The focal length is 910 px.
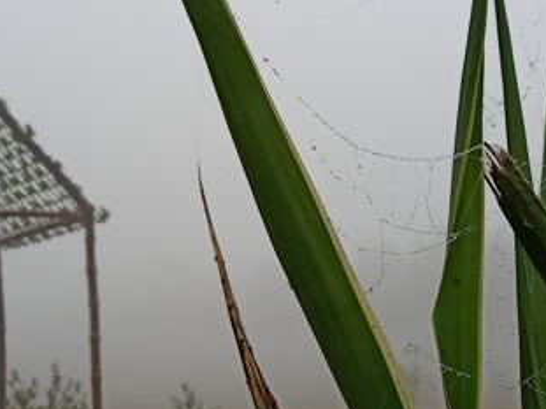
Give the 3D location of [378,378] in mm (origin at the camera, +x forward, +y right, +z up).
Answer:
(283, 32, -53)

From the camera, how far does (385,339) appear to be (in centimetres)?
29

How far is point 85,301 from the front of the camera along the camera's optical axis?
7.99 feet

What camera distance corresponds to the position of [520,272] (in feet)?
1.45

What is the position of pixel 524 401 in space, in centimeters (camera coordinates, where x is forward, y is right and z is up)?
(42, 11, -9)

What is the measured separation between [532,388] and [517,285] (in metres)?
0.05

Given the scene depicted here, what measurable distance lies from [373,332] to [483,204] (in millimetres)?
165

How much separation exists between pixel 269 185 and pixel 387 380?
0.07m

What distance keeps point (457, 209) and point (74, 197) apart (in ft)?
6.71

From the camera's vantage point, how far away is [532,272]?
16.9 inches

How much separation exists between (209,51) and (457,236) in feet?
0.58

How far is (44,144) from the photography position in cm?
241

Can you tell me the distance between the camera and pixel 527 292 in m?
0.43

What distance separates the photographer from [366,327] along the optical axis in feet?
0.92

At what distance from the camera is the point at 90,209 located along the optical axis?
2.37 meters

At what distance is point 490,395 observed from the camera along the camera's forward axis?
81.5 inches

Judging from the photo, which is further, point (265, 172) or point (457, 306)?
point (457, 306)

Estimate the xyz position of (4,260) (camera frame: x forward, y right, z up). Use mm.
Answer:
(2647, -795, -166)

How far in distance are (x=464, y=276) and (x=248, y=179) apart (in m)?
0.16
